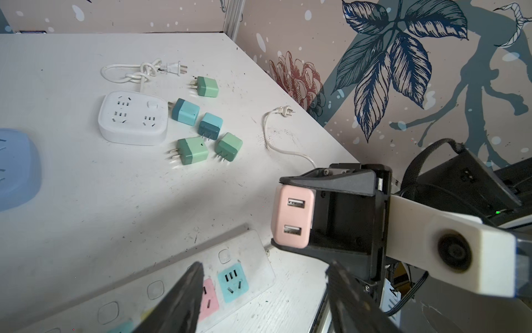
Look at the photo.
> In the real world, how wide is the plug?
[A] 29 mm
[B] 63 mm
[C] 13 mm
[A]
> Which object, the plug or the strip, has more distance to the camera?
[A] the plug
[B] the strip
[B]
